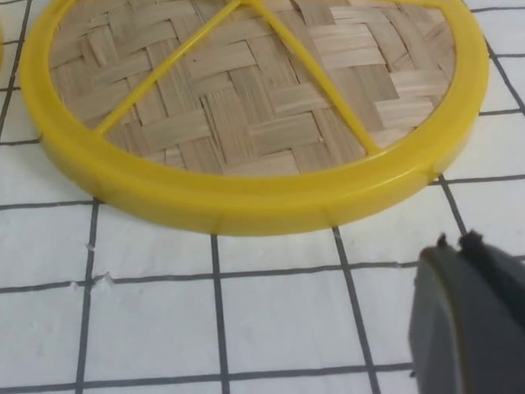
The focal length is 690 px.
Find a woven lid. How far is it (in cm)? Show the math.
Location: (254, 75)
Opposite edges: (20, 81), (487, 81)
Size in the image = 487 − 20 = 467 px
Real size ≈ 20.7 cm
Depth = focal length × real size / size in the image = 690 × 20.7 / 467 = 30.6 cm
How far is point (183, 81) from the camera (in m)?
0.29
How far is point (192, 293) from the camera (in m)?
0.25
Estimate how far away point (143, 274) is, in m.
0.26
